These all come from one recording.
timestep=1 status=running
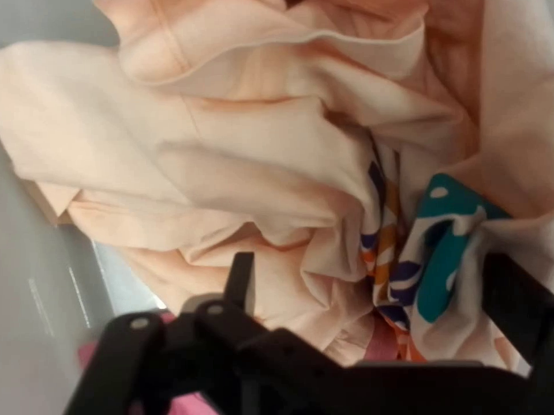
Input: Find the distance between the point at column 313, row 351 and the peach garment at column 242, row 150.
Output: Straight-line distance, the point at column 313, row 351 to the peach garment at column 242, row 150: 7.8 centimetres.
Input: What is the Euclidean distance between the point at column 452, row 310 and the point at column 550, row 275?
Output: The distance from the point at column 452, row 310 to the point at column 550, row 275 is 3.2 centimetres.
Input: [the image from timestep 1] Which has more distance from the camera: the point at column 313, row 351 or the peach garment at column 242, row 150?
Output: Of the peach garment at column 242, row 150 and the point at column 313, row 351, the camera is farther from the peach garment at column 242, row 150.
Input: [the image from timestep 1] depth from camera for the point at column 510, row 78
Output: In camera coordinates, the point at column 510, row 78 has a depth of 13.0 centimetres.
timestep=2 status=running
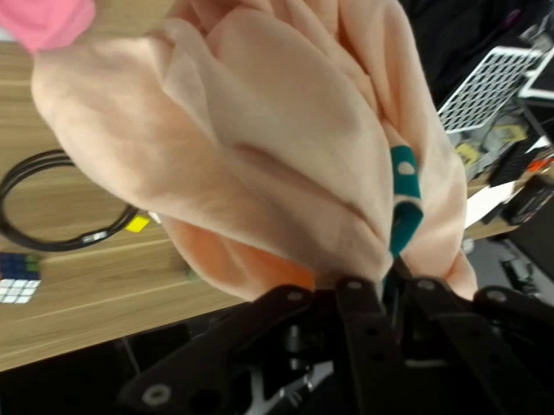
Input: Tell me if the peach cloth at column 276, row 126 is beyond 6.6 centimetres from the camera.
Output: yes
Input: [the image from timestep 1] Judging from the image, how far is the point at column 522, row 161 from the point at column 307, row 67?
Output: The vector from the point at column 522, row 161 to the point at column 307, row 67 has a length of 7.5 centimetres.
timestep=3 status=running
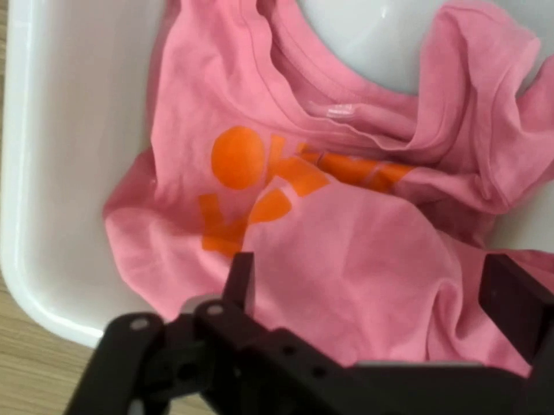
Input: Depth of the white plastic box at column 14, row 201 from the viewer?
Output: From where the picture was taken, the white plastic box at column 14, row 201 is about 17.8 centimetres away.
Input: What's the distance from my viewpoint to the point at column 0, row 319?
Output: The depth of the point at column 0, row 319 is 32.8 centimetres.
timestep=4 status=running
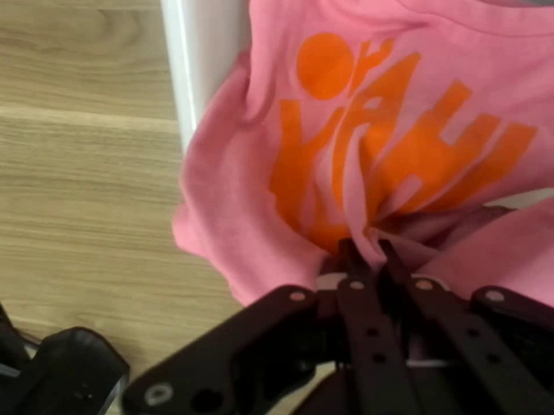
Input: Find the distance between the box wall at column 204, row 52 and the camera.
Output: The scene depth at the box wall at column 204, row 52 is 19.4 centimetres.
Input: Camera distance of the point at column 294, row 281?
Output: Judging by eye, the point at column 294, row 281 is 15.6 centimetres from the camera.
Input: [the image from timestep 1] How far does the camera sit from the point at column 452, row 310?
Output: The estimated depth of the point at column 452, row 310 from the camera is 14.4 centimetres.
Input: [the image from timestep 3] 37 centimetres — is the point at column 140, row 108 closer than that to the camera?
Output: yes
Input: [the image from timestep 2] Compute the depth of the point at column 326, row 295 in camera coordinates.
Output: The distance between the lens and the point at column 326, row 295 is 12.9 centimetres.
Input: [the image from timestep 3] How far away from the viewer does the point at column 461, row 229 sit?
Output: From where the picture was taken, the point at column 461, row 229 is about 23.1 centimetres away.
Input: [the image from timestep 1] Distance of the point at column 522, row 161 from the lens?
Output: The depth of the point at column 522, row 161 is 13.1 centimetres.
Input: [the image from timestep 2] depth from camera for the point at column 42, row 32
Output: Along the camera's viewing axis, the point at column 42, row 32 is 40.3 centimetres out.
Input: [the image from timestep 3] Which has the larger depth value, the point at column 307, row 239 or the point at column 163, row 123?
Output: Checking the point at column 307, row 239 against the point at column 163, row 123, the farther from the camera turns out to be the point at column 163, row 123.
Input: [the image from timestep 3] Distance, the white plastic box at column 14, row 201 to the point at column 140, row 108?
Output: The Euclidean distance from the white plastic box at column 14, row 201 to the point at column 140, row 108 measures 8.6 centimetres.
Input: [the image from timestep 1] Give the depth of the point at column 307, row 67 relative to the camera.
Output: The picture puts the point at column 307, row 67 at a depth of 13.9 centimetres.
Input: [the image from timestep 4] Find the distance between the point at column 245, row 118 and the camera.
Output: The picture puts the point at column 245, row 118 at a depth of 19.1 centimetres.
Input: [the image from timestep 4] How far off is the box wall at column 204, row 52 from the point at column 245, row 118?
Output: distance from the point at column 245, row 118 to the box wall at column 204, row 52 is roughly 3.6 centimetres
